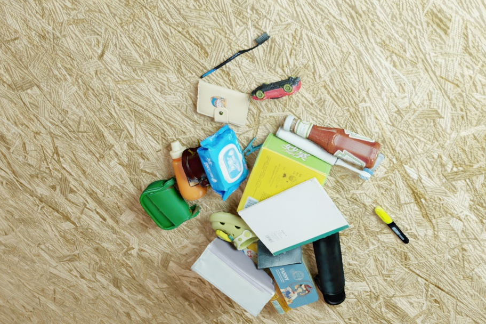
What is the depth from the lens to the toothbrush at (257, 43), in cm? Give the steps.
Edge pixels: (202, 78), (267, 34)
Real size across the line of sight ≈ 15.9 cm
Apparent size = √((267 − 202)² + (78 − 34)²) = 78 px
Focal length ≈ 490 px
Depth = focal length × real size / apparent size = 490 × 15.9 / 78 = 99.9 cm
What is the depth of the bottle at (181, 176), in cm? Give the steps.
Edge pixels: (171, 142), (200, 198)
Real size across the line of sight ≈ 15.1 cm
Apparent size = √((200 − 171)² + (198 − 142)²) = 63 px
Depth = focal length × real size / apparent size = 490 × 15.1 / 63 = 117.4 cm
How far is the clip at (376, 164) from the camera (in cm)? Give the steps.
Edge pixels: (381, 153), (367, 172)
Real size across the line of sight ≈ 5.2 cm
Apparent size = √((381 − 367)² + (172 − 153)²) = 24 px
Depth = focal length × real size / apparent size = 490 × 5.2 / 24 = 106.2 cm
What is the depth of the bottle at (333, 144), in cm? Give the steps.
Edge pixels: (287, 115), (377, 160)
Real size across the line of sight ≈ 21.0 cm
Apparent size = √((377 − 287)² + (160 − 115)²) = 101 px
Depth = focal length × real size / apparent size = 490 × 21.0 / 101 = 101.9 cm
